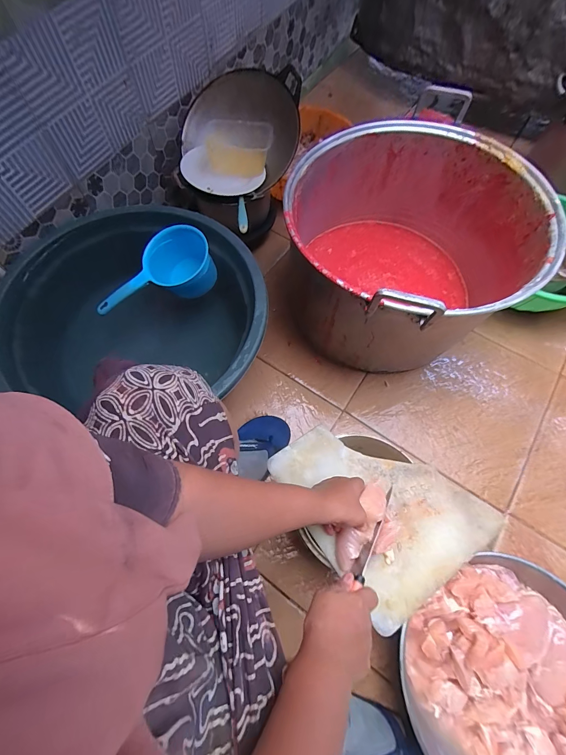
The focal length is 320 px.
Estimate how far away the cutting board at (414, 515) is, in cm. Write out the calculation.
Endpoints: (307, 432), (444, 583)
True size ≈ 32.6 cm
Size in pixels = √((444 − 307)² + (583 − 432)²) = 204 px
Depth = focal length × true size / size in pixels = 320 × 32.6 / 204 = 51.1 cm
